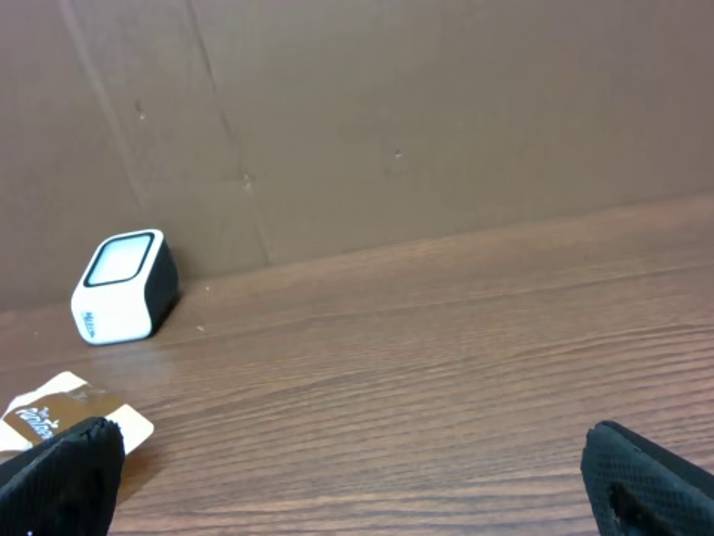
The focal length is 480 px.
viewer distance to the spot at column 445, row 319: 45.7 cm
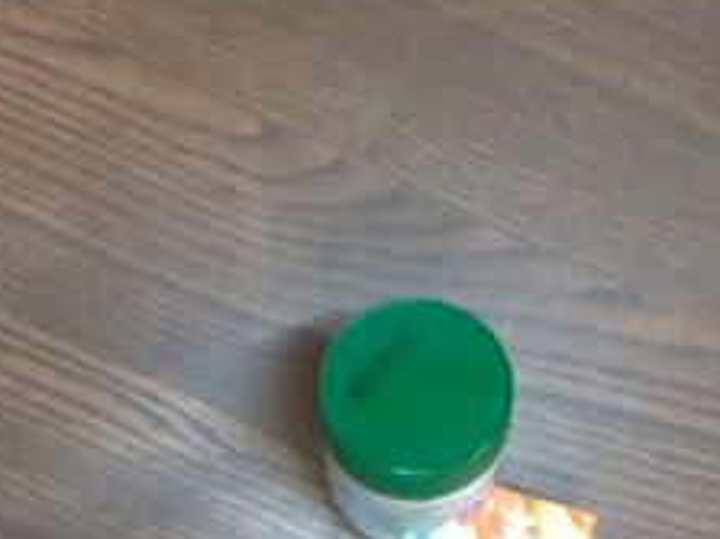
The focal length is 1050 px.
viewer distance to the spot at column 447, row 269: 46.1 cm
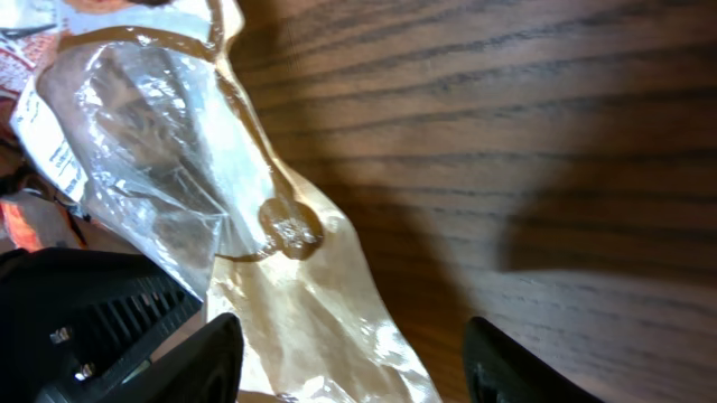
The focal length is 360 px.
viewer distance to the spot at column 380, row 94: 10.0 cm
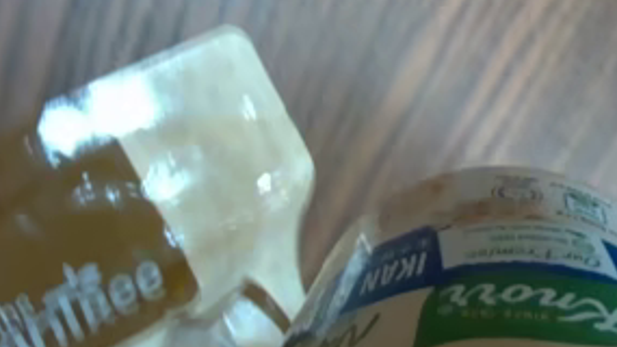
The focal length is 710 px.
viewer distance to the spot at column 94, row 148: 21.3 cm
